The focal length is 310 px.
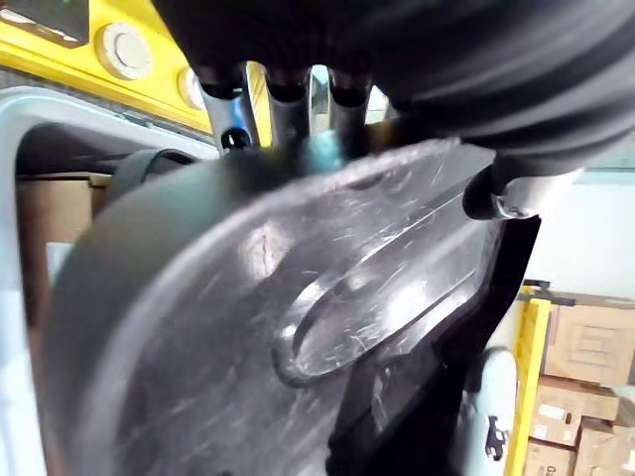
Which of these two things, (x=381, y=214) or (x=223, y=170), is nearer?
(x=223, y=170)

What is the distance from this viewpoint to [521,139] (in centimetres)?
5.1

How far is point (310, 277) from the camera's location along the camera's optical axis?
0.106 metres

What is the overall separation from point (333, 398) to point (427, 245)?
0.083 m

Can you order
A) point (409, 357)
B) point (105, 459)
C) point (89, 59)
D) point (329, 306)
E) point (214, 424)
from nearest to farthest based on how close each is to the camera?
point (105, 459) → point (214, 424) → point (329, 306) → point (409, 357) → point (89, 59)

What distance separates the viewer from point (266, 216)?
0.067 m

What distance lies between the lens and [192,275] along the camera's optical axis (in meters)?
0.065

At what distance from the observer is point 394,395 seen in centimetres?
16.1

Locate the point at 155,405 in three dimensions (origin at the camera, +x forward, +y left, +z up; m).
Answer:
(0.074, 0.040, -0.036)

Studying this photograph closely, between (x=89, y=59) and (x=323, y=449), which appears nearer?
(x=323, y=449)

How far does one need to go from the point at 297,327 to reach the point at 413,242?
0.224 ft

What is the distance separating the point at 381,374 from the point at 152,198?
0.135 m

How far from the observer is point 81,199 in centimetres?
27.4

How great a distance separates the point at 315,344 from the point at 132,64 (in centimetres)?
59.9

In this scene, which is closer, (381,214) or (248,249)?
(248,249)

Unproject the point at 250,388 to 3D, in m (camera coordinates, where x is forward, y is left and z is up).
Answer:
(0.100, 0.024, -0.043)

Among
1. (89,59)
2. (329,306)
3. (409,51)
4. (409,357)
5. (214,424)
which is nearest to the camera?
(409,51)

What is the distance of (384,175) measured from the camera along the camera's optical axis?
0.264 ft

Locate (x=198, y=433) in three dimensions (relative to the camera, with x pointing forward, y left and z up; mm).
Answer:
(87, 35, -50)

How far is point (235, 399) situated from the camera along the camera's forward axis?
96 mm

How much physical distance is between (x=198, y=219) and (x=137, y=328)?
25 millimetres

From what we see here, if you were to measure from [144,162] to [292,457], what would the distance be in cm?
28.0

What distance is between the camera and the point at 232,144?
0.103 m
